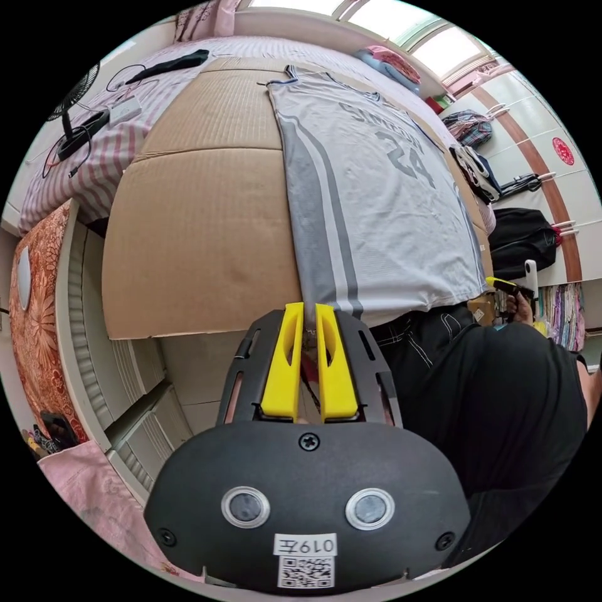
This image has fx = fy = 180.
(1) Along the viewing direction, how far away is the surface at (234,283)? Tell me briefly.
Solution: The scene depth at the surface at (234,283) is 0.161 m.
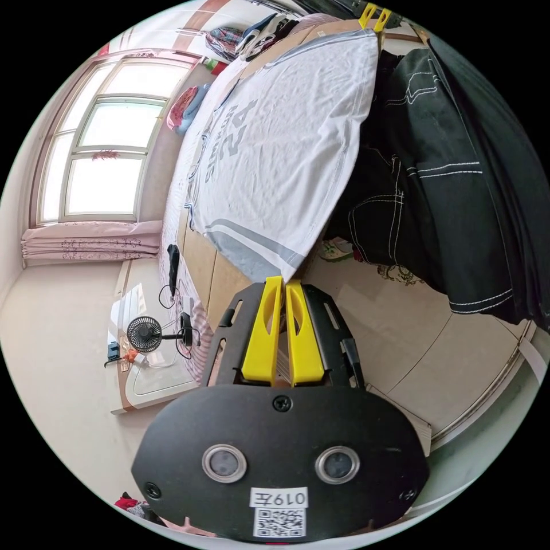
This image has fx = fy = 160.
(2) Along the viewing direction, how far away is the surface at (177,193)? Tell me briefly.
Solution: The scene depth at the surface at (177,193) is 1.047 m.
